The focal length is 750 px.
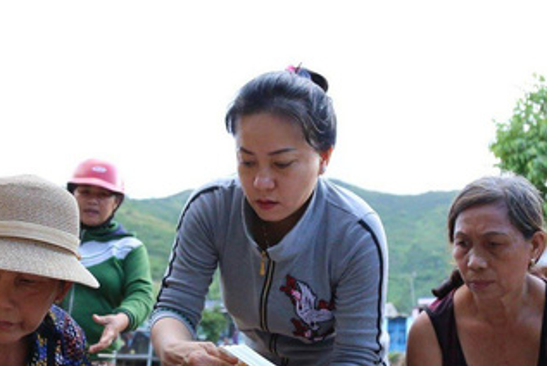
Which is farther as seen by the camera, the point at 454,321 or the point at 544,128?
the point at 544,128

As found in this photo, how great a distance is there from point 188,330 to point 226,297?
191 millimetres

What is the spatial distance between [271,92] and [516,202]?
93 centimetres

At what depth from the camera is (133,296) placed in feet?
13.6

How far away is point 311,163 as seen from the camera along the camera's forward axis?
247cm

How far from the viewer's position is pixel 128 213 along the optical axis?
1980 inches

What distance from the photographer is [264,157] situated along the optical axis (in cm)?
241

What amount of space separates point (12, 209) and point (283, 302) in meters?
0.95

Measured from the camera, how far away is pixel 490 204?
261 cm

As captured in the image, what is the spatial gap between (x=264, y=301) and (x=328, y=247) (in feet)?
0.96

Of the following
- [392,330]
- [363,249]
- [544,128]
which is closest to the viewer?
[363,249]

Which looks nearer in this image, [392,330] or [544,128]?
[544,128]

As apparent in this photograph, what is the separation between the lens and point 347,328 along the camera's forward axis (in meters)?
2.47

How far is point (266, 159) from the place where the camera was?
241cm

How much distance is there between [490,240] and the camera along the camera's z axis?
2.58 meters

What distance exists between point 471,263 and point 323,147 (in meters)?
0.64

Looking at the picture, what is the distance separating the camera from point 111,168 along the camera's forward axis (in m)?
4.33

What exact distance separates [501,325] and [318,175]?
0.85 m

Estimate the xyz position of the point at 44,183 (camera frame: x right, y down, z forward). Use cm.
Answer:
(-66, 0, 217)

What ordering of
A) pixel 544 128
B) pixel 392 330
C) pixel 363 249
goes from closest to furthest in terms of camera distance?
pixel 363 249 < pixel 544 128 < pixel 392 330

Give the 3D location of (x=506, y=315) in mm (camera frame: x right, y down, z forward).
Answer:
(827, 470, 2670)

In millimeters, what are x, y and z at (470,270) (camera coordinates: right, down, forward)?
(677, 301, 2591)

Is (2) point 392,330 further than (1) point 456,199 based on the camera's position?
Yes
